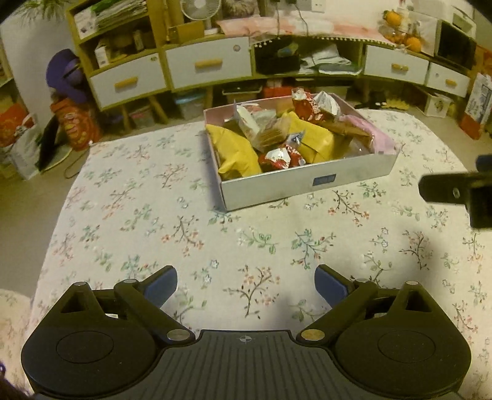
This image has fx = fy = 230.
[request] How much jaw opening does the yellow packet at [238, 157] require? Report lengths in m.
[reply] 0.043 metres
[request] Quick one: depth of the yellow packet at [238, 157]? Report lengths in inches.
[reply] 10.2 inches
